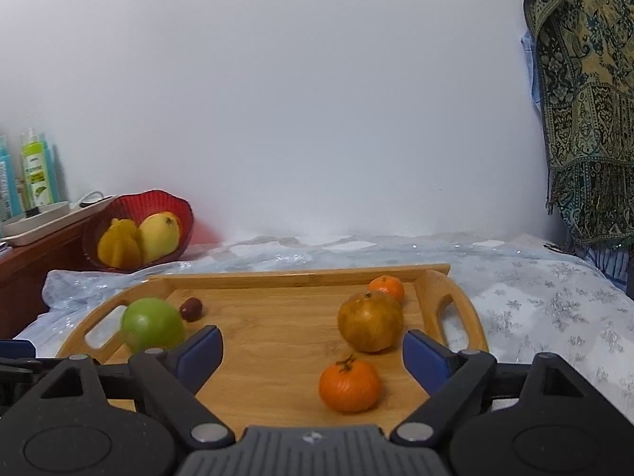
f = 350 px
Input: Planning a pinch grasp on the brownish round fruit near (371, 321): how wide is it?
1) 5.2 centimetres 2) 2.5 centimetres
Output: 1
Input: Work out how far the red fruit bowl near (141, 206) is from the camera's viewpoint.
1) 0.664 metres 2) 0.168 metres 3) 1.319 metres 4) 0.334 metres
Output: 1
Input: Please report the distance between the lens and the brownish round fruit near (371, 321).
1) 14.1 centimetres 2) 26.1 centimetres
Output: 2
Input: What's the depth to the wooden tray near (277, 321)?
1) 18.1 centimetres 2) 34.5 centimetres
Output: 2
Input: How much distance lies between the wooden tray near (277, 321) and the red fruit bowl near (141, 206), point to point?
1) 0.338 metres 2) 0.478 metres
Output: 2
